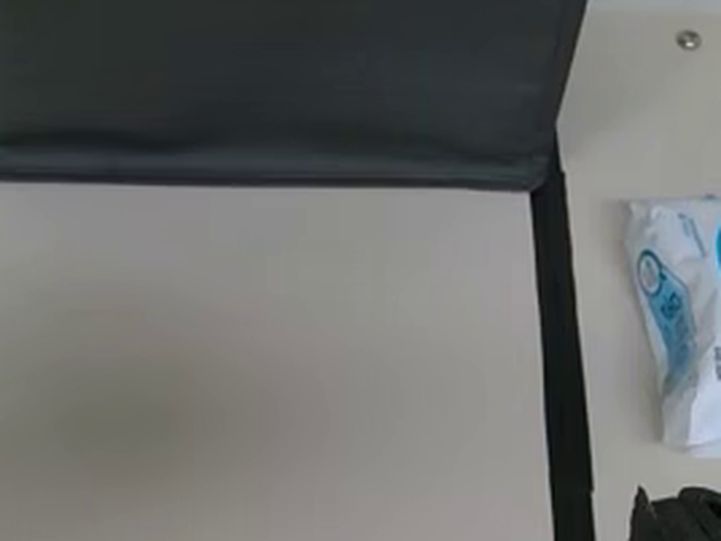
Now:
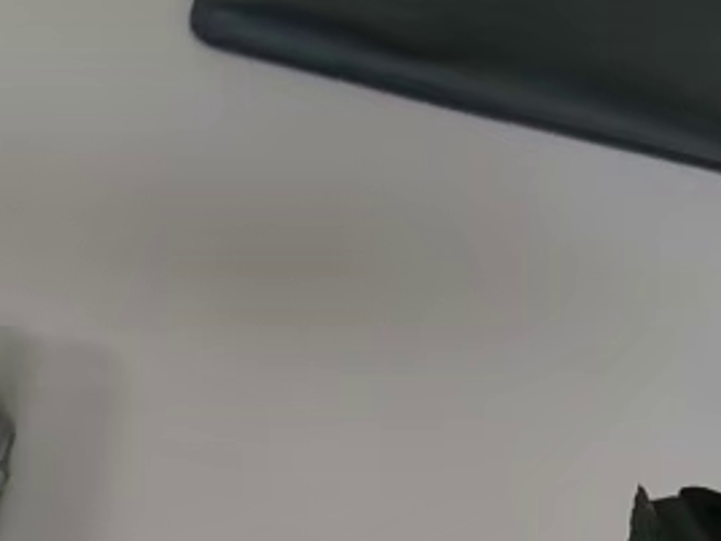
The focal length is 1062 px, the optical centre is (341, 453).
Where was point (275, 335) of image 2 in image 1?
[93, 410]
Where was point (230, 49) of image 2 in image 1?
[5, 179]
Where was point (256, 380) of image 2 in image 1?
[84, 454]
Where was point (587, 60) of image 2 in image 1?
[312, 118]
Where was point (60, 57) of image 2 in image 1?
out of view
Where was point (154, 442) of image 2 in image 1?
[1, 529]
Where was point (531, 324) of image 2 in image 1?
[319, 350]
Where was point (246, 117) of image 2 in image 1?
[31, 232]
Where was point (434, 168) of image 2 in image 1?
[206, 239]
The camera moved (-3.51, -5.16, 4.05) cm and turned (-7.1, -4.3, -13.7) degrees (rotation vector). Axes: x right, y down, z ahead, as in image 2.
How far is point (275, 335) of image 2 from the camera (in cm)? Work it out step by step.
Same point in image 1: (93, 410)
Lens distortion: small
Without the rotation = (93, 410) rotated by (7.1, 4.3, 13.7) degrees = (205, 231)
Parallax in y = 231 − 335 = -104 px
Pixels from centre = 231 − 453 = -222 px
Depth = (focal length × move down − pixels from centre × move ahead) / parallax = (1062 × (-5.16) − (-222) × 4.05) / (-104) = (-5479.92 − (-899.1)) / (-104) = -4580.82 / (-104) = 44.0 cm
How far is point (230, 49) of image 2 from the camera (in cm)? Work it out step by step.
Same point in image 1: (5, 179)
Lens distortion: small
Without the rotation = (5, 179) rotated by (7.1, 4.3, 13.7) degrees = (169, -25)
Parallax in y = -25 − 49 = -74 px
Pixels from centre = -25 − 453 = -478 px
Depth = (focal length × move down − pixels from centre × move ahead) / parallax = (1062 × (-5.16) − (-478) × 4.05) / (-74) = (-5479.92 − (-1935.9)) / (-74) = -3544.02 / (-74) = 47.9 cm
